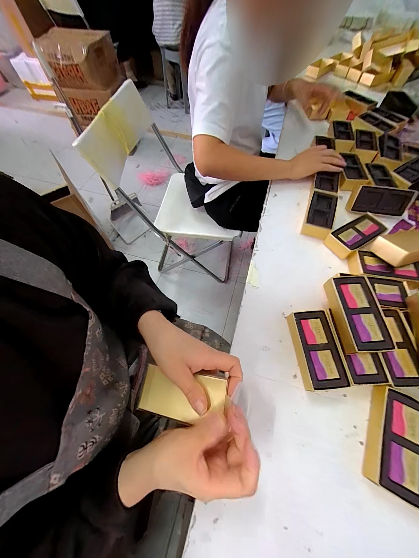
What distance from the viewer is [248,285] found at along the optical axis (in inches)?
15.08

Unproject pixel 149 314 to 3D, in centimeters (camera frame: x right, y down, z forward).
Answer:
(-8.5, 5.0, 28.3)

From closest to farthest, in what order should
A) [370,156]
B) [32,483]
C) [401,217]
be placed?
1. [32,483]
2. [401,217]
3. [370,156]

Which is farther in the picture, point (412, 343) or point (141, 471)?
point (412, 343)

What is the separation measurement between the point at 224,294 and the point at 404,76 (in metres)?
1.226

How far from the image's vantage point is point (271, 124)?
52.93 inches

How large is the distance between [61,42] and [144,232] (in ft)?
4.934

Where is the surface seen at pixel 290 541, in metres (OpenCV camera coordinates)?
(0.094, 0.303, 0.231)

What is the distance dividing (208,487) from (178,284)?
1138 millimetres

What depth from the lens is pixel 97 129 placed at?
0.714 meters

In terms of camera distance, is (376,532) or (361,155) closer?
(376,532)

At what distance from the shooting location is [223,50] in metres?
0.416

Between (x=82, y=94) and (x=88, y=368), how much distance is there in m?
2.384

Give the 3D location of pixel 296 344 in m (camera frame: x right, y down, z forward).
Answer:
(0.135, 0.101, 0.310)

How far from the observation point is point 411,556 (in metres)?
0.225

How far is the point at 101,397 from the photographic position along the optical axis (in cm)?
26.4

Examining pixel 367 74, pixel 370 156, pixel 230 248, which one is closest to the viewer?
pixel 370 156

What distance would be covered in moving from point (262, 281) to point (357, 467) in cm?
28.8

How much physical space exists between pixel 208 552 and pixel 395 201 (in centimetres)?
67.6

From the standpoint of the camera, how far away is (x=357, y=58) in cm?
86.6

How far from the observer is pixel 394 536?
0.232m

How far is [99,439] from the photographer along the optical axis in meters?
0.244

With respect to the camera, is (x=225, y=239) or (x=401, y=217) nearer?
(x=401, y=217)
